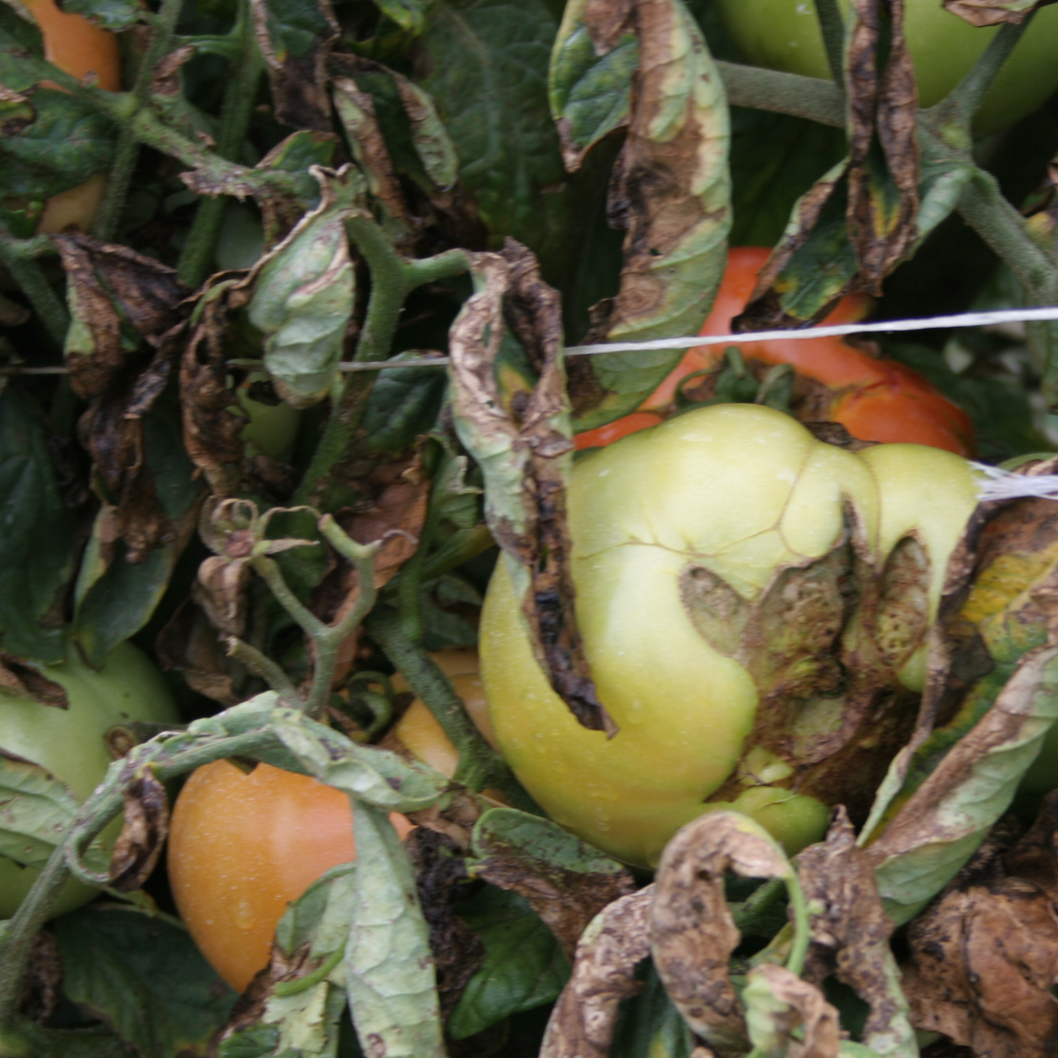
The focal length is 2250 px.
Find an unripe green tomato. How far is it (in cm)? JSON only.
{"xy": [656, 638], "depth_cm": 35.5}
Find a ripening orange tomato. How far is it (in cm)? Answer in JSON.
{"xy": [818, 361], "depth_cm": 41.1}
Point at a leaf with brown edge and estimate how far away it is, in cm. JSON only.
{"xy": [995, 674], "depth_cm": 35.0}
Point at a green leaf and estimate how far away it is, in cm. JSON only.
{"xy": [420, 1046], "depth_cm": 34.9}
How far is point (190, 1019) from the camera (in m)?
0.416
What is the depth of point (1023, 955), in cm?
34.9
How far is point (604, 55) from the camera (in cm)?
35.7
